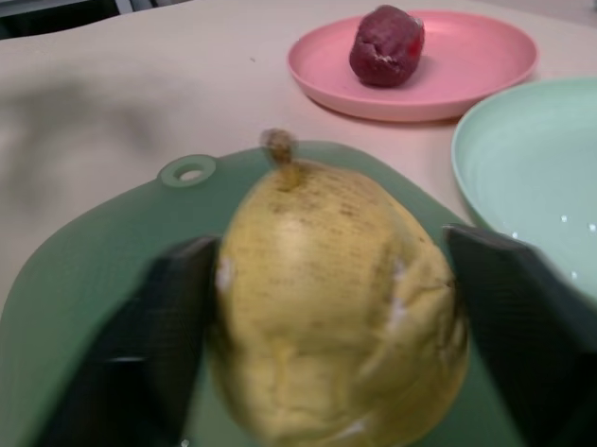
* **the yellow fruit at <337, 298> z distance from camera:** 6.9cm
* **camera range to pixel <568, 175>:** 20.5cm
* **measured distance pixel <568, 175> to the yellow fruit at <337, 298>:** 20.0cm
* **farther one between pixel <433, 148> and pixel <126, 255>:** pixel <433, 148>
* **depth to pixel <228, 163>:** 24.0cm
